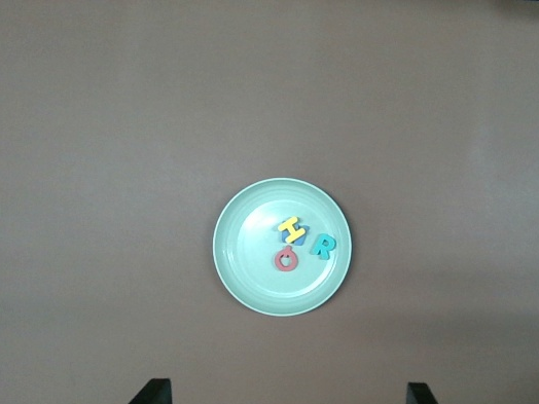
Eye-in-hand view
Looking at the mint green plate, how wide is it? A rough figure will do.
approx. 20 cm
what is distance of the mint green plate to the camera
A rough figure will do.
approx. 59 cm
